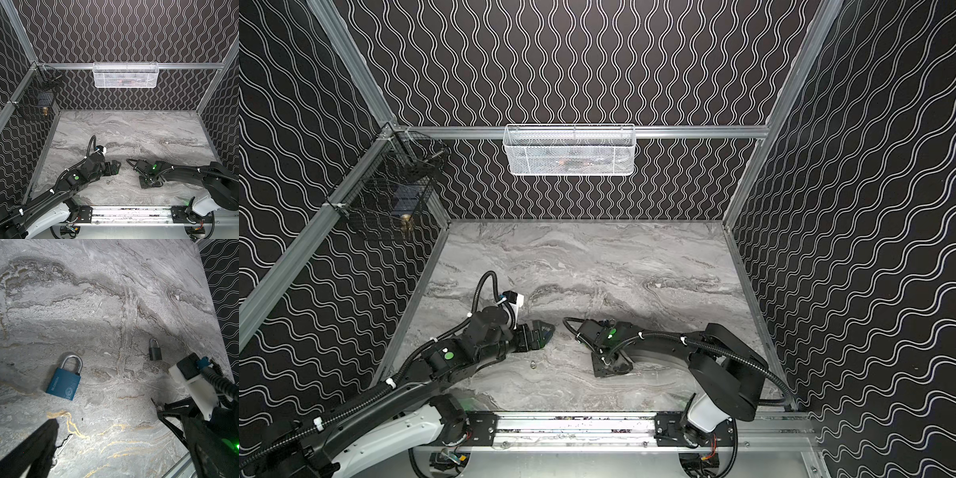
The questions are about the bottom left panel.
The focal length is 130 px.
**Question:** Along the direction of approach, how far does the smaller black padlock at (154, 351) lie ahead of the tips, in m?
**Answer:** 0.216

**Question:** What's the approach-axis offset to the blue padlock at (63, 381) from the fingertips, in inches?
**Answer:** 3.5

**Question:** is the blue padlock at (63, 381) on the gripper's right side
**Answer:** No.

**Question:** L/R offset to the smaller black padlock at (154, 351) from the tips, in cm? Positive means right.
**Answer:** +7.9

